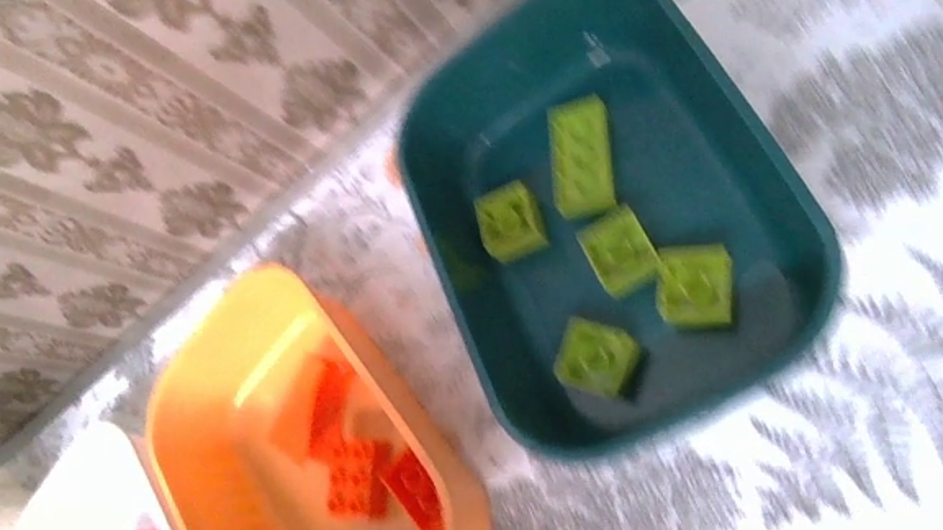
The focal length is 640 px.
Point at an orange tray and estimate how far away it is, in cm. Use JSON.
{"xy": [238, 481], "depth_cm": 44.7}
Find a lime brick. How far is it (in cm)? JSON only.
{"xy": [511, 224], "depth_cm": 37.4}
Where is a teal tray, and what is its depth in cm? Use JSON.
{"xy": [704, 175], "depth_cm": 34.1}
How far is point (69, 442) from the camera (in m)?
0.583
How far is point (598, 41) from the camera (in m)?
0.371
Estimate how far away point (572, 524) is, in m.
0.342
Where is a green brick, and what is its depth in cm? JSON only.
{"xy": [580, 146], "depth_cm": 36.6}
